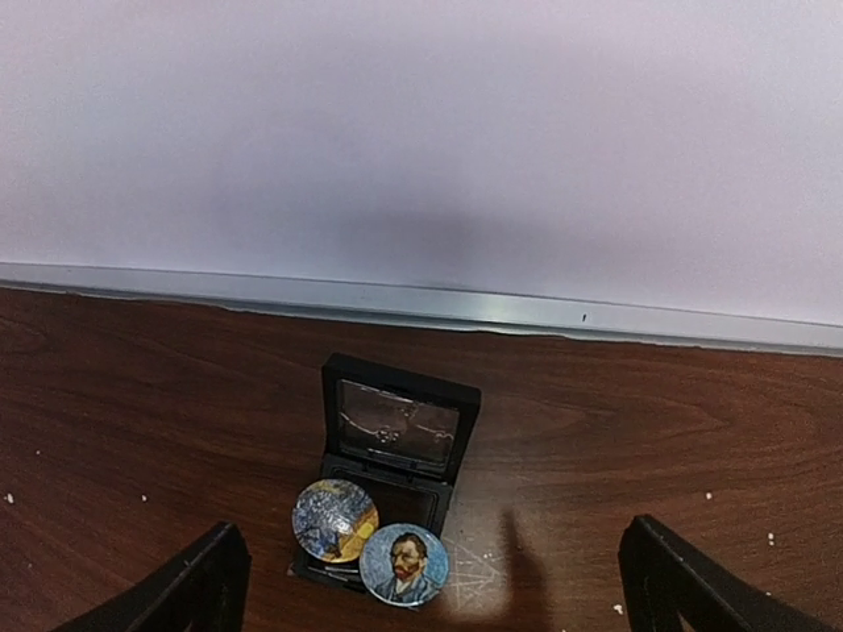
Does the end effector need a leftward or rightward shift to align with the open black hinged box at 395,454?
left
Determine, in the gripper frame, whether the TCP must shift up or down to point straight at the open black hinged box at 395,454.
down
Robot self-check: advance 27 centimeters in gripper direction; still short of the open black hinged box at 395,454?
no
